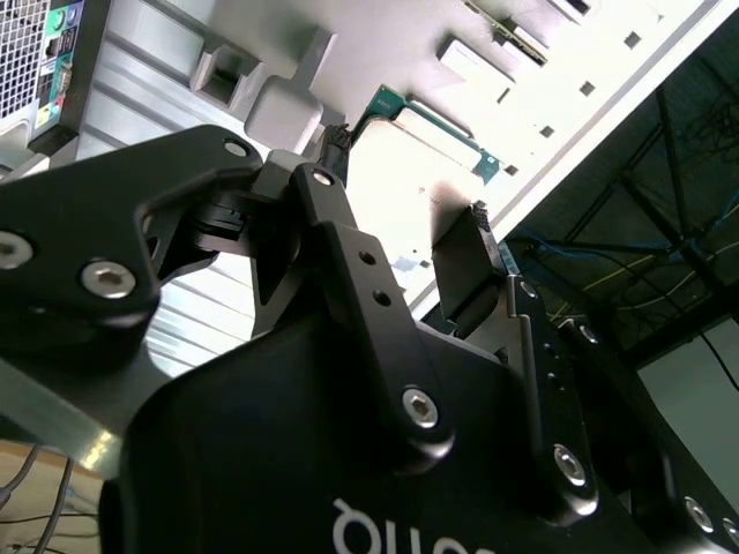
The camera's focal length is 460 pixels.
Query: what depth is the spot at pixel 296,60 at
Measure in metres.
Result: 0.323 m
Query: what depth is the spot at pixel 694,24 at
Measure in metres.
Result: 0.310 m
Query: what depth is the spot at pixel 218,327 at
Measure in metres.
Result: 0.504 m
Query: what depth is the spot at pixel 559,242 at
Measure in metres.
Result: 1.352 m
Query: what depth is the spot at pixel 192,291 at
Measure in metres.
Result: 0.470 m
